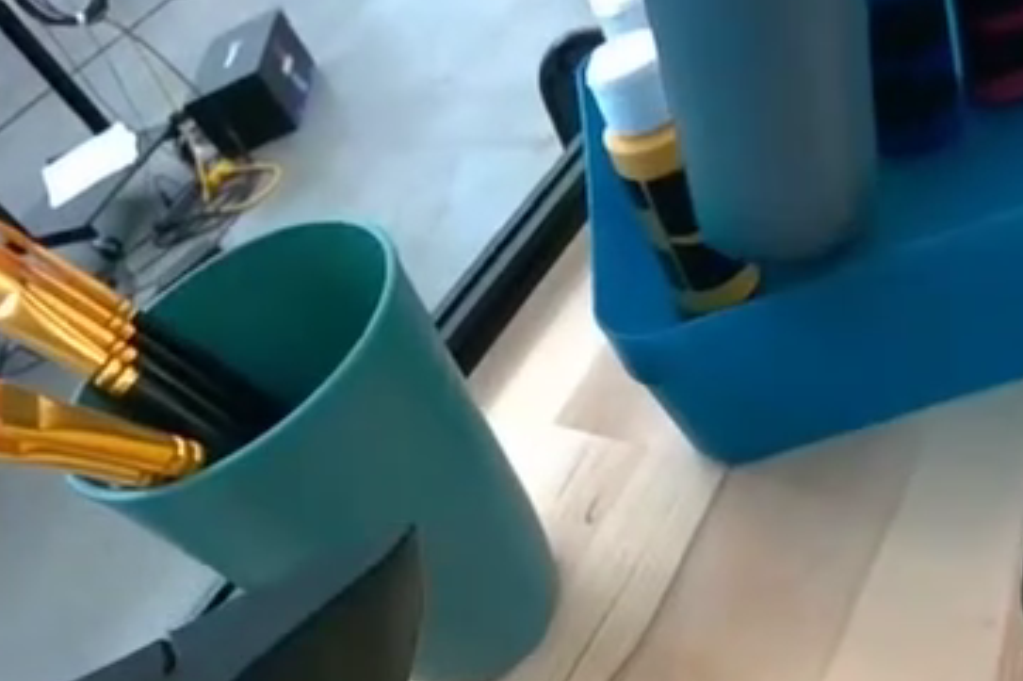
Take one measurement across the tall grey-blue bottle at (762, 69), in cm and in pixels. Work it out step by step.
True size ~ 4.7 cm
Edges: (665, 76), (865, 63)
Apparent size = sqrt((865 - 665)**2 + (76 - 63)**2) = 200 px
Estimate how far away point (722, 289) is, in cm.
33.2
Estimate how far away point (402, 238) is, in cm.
219.7
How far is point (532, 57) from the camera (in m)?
2.60
